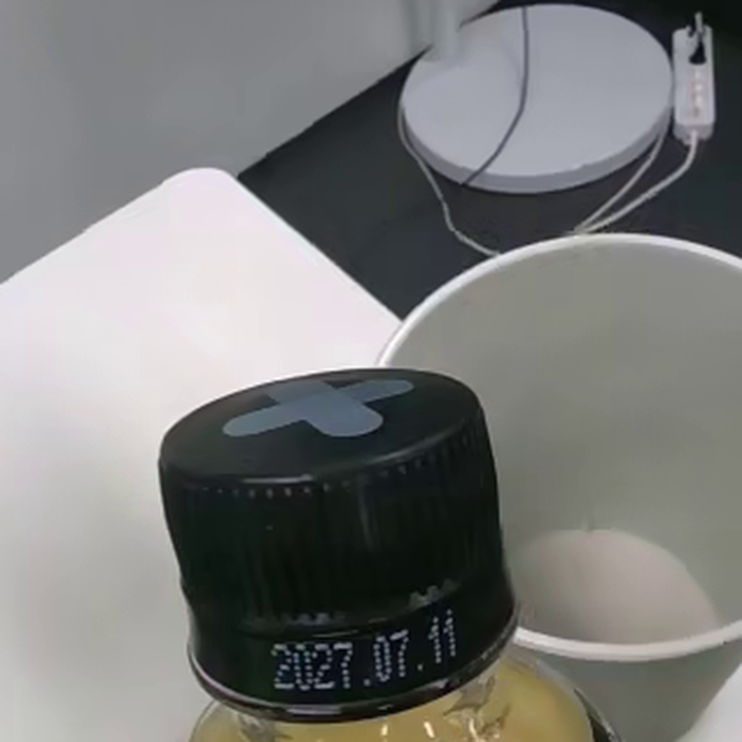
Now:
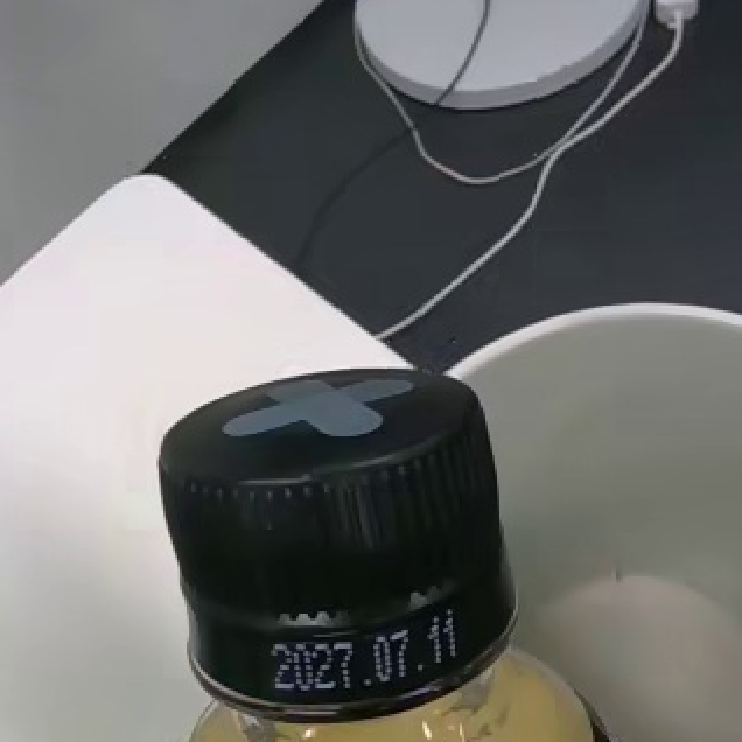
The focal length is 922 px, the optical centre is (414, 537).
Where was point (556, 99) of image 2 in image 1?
[575, 192]
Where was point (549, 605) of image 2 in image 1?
[526, 551]
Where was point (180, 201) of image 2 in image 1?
[236, 194]
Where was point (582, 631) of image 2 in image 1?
[553, 575]
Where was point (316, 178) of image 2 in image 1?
[347, 235]
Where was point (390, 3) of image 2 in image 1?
[434, 92]
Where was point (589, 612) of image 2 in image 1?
[560, 560]
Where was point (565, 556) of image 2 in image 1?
[545, 502]
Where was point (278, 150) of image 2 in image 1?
[315, 207]
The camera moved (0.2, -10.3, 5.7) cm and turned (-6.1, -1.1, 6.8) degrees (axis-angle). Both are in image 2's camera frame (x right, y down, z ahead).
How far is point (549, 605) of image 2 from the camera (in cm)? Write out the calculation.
In image 1: (526, 551)
Lens distortion: small
Corrected for the turn = (526, 551) rotated by (6.1, 1.1, -6.8) degrees = (540, 438)
Parallax in y = 438 − 605 = -167 px
Pixels from centre = 438 − 537 = -99 px
Depth = (focal length × move down − pixels from centre × move ahead) / parallax = (922 × (-10.3) − (-99) × 5.7) / (-167) = (-9496.6 − (-564.3)) / (-167) = -8932.3 / (-167) = 53.5 cm
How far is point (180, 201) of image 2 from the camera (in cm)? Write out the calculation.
In image 1: (236, 194)
Lens distortion: small
Corrected for the turn = (236, 194) rotated by (6.1, 1.1, -6.8) degrees = (200, 103)
Parallax in y = 103 − 201 = -98 px
Pixels from centre = 103 − 537 = -434 px
Depth = (focal length × move down − pixels from centre × move ahead) / parallax = (922 × (-10.3) − (-434) × 5.7) / (-98) = (-9496.6 − (-2473.8)) / (-98) = -7022.8 / (-98) = 71.7 cm
